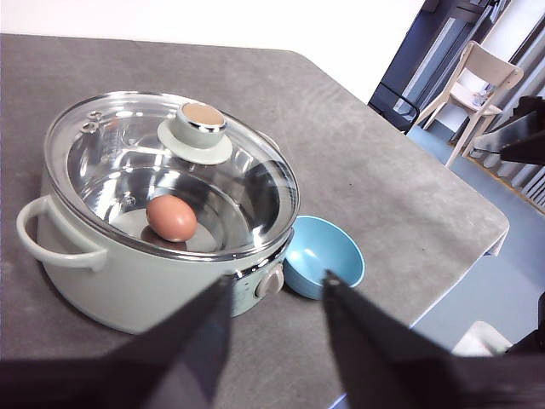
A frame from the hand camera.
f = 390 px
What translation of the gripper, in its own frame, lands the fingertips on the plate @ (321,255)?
0.058 metres right, then 0.177 metres down, then 0.355 metres forward

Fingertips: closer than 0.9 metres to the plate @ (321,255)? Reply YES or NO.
YES

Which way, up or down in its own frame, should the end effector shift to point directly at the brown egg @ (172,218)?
down

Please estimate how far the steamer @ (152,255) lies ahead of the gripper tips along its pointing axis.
0.140 metres

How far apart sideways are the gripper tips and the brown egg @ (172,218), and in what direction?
0.107 metres left

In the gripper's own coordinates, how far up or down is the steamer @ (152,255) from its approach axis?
0.063 metres down

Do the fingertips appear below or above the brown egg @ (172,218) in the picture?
below

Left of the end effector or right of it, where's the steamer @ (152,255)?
left

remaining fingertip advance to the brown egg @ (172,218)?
0.245 metres

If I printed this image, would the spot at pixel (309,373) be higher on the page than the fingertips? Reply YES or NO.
NO

